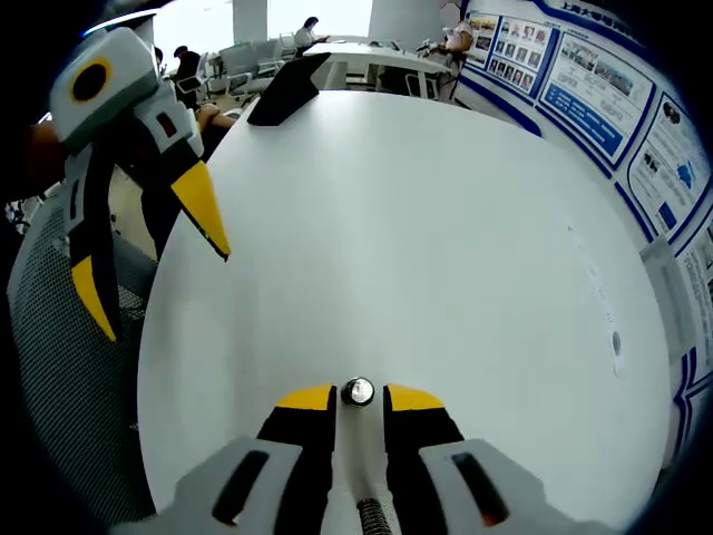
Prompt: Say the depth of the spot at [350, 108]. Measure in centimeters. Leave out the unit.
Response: 38.9

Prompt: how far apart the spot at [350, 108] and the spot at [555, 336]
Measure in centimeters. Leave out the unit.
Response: 50.6

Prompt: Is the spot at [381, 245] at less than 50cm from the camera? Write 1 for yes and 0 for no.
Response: 1

